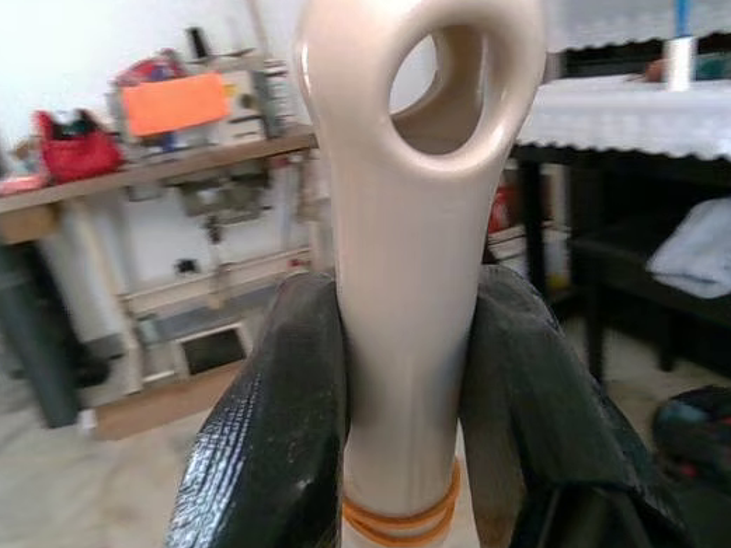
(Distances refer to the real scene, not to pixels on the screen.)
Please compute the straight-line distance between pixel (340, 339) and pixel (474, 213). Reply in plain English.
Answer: Straight-line distance, pixel (340, 339) to pixel (474, 213): 2.5 centimeters.
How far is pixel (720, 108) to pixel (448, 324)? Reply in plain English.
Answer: The direct distance between pixel (720, 108) and pixel (448, 324) works out to 105.2 centimeters.
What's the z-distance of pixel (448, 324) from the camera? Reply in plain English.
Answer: From the viewpoint of this photo, pixel (448, 324) is 7.9 centimeters away.
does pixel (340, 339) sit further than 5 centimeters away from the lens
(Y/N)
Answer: Y
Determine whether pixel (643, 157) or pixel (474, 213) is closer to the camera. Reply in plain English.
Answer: Of pixel (643, 157) and pixel (474, 213), the camera is closer to pixel (474, 213).
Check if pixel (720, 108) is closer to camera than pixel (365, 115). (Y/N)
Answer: N
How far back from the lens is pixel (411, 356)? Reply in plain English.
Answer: Relative to the camera, pixel (411, 356) sits at a depth of 8.1 centimeters.
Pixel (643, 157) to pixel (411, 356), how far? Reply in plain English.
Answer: The straight-line distance between pixel (643, 157) and pixel (411, 356) is 112.6 centimeters.
